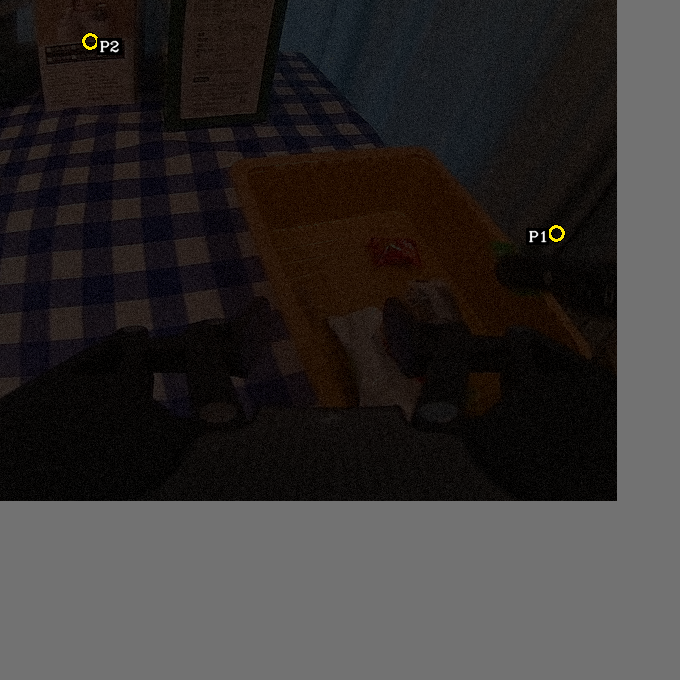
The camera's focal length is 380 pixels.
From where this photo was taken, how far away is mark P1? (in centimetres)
106.1
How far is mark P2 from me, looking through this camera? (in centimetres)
34.4
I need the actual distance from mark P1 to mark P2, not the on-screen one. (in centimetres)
132.1
